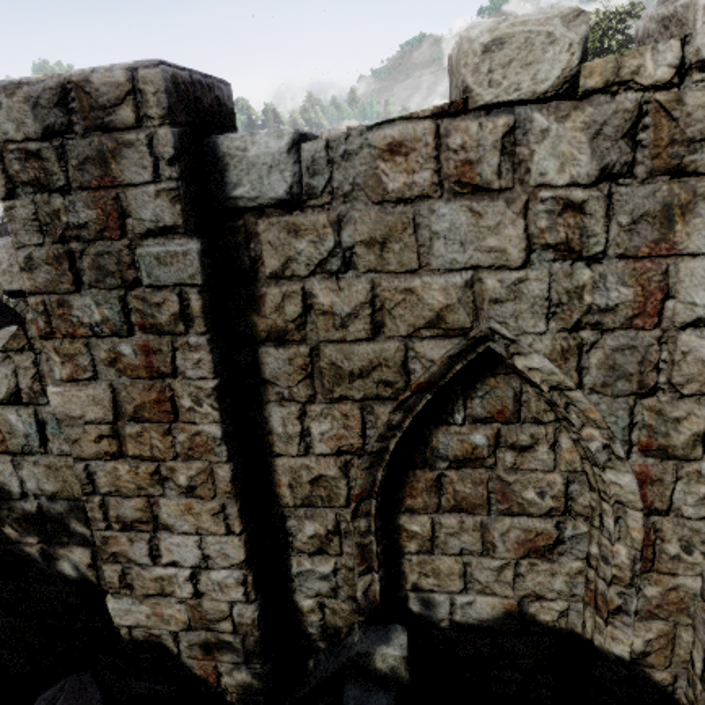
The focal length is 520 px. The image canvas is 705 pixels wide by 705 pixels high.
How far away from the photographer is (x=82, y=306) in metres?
3.42

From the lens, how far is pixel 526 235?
335 cm

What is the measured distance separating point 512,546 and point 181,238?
3607mm

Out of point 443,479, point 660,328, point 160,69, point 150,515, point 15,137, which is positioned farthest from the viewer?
point 443,479

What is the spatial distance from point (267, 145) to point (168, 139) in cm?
62

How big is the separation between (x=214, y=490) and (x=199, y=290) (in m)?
1.55

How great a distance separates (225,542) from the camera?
4.07 metres

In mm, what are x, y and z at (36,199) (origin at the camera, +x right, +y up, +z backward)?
(-2058, 999, -3156)

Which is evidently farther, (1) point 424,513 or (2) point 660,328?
(1) point 424,513

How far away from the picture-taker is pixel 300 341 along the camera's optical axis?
3.76m

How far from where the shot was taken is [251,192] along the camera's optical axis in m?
3.35

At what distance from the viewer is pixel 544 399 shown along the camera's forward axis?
3.98 m

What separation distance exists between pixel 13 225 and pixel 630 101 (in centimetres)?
388

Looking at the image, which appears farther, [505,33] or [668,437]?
[668,437]

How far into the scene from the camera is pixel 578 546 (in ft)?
14.8

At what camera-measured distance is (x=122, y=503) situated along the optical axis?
4.03 meters

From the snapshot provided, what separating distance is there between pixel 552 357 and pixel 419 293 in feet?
3.24

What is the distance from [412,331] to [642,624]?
2965mm

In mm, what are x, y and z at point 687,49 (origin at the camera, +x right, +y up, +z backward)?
(1806, 1655, -2909)

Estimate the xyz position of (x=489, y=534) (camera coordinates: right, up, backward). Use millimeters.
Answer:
(1109, -1495, -4555)

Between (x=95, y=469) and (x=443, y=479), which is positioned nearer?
(x=95, y=469)

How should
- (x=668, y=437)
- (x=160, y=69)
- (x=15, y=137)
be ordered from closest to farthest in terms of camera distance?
(x=160, y=69) < (x=15, y=137) < (x=668, y=437)

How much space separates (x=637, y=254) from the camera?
3.34m
